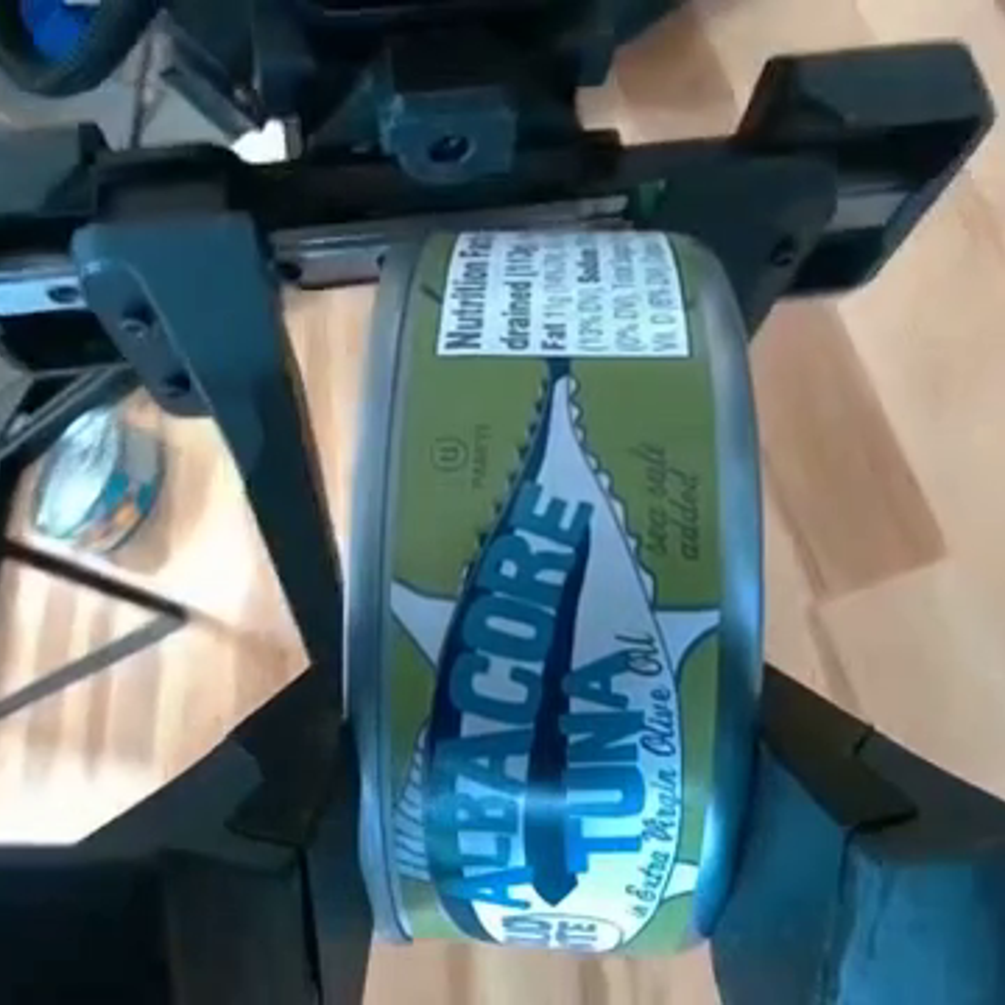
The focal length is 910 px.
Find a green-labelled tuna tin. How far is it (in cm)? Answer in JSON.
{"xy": [556, 562], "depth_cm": 7.6}
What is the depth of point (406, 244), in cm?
9.5
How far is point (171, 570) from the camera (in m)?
0.501
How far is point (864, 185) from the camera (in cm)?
15.0
